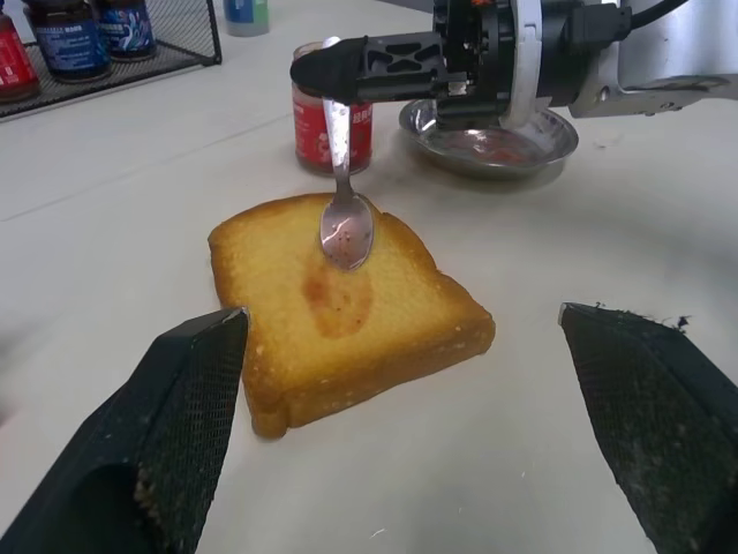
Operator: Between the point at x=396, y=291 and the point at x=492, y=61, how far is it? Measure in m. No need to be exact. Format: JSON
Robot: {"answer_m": 0.12}
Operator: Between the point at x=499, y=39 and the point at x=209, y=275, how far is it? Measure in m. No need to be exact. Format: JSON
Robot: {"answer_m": 0.19}
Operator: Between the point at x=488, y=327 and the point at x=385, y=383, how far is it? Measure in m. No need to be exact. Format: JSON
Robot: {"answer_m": 0.06}
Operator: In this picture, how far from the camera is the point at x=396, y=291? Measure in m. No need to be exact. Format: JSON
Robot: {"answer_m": 0.23}
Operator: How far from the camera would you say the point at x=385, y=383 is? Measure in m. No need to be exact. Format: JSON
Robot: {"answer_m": 0.21}
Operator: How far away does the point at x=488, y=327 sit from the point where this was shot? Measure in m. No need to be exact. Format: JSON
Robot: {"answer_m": 0.22}
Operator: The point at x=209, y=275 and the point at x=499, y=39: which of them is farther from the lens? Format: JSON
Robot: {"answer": "point at x=209, y=275"}
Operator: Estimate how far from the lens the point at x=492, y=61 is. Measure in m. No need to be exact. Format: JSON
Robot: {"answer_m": 0.21}
